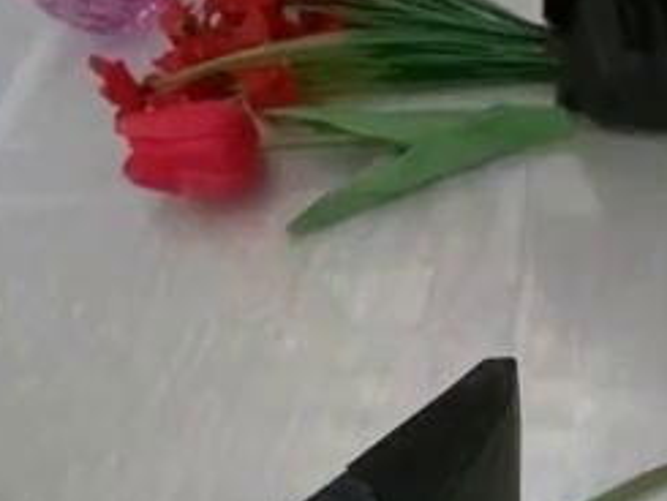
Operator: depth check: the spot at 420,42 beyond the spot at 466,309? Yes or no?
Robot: Yes.
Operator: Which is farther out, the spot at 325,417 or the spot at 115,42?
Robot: spot at 115,42
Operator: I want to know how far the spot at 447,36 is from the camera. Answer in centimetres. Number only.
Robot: 31.8
